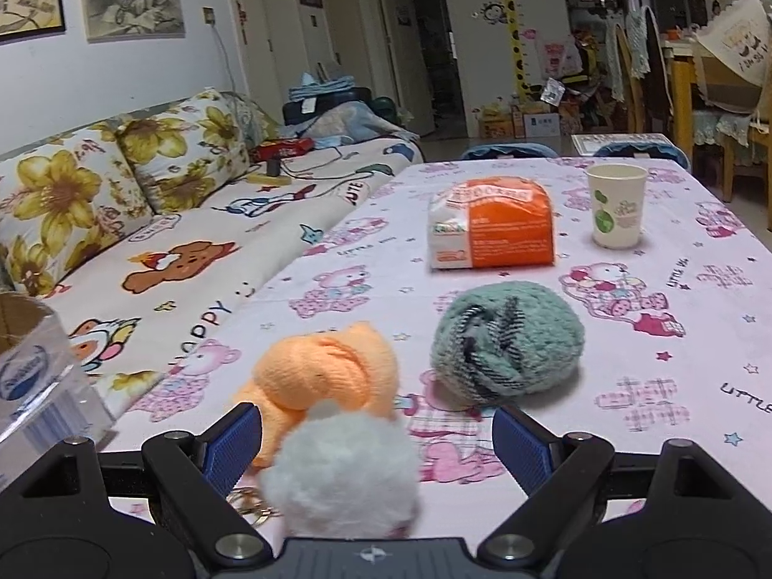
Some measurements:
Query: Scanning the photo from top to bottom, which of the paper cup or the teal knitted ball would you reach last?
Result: the teal knitted ball
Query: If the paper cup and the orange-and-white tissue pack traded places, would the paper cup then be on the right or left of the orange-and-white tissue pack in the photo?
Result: left
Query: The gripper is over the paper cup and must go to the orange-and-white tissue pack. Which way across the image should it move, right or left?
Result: left
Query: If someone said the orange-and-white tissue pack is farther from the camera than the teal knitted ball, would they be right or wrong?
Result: right
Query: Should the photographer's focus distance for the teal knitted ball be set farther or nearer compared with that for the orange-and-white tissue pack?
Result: nearer
